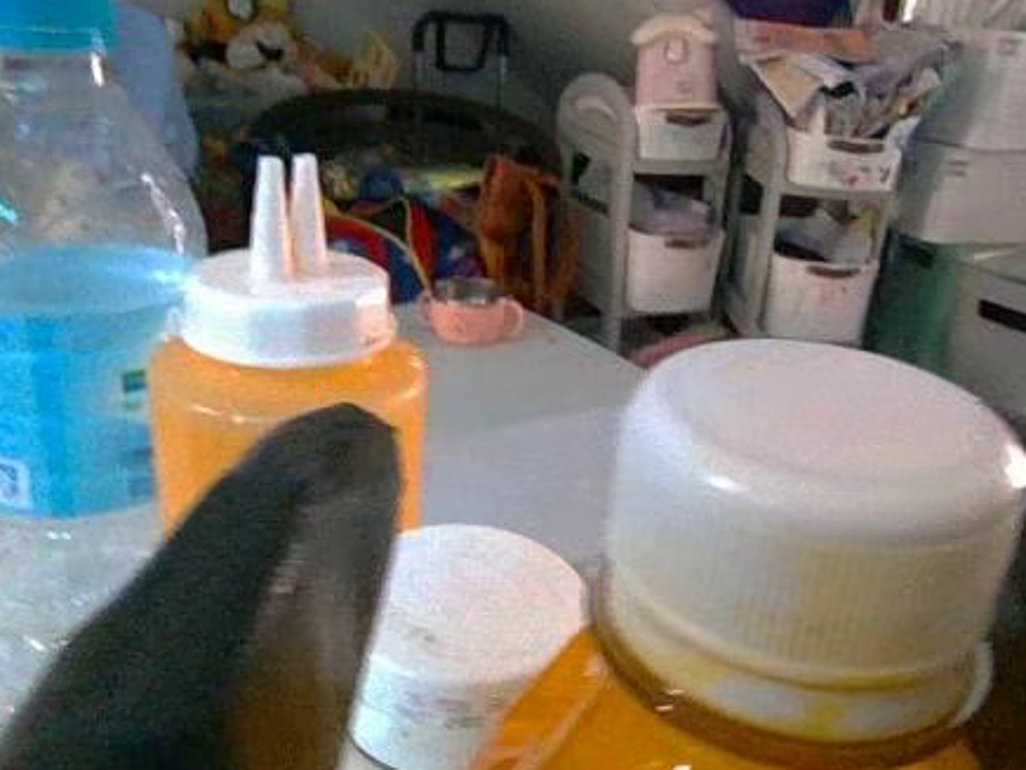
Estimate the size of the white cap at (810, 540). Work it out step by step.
Real size ≈ 2.7 cm
Edge pixels: (613, 495), (998, 583)
Size in the image = √((998 - 613)² + (583 - 495)²) = 395 px
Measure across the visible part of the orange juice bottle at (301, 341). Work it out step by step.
Real size ≈ 4.8 cm
Edge pixels: (165, 341), (405, 341)
Size in the image = 405 - 165 = 240 px
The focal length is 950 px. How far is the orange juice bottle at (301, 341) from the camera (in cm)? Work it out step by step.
Depth = focal length · real size / size in the image = 950 · 4.8 / 240 = 19.0 cm
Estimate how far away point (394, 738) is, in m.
0.13
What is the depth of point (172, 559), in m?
0.07
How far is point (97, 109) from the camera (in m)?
0.22
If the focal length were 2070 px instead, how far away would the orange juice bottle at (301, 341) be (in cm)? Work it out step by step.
Depth = focal length · real size / size in the image = 2070 · 4.8 / 240 = 41.4 cm
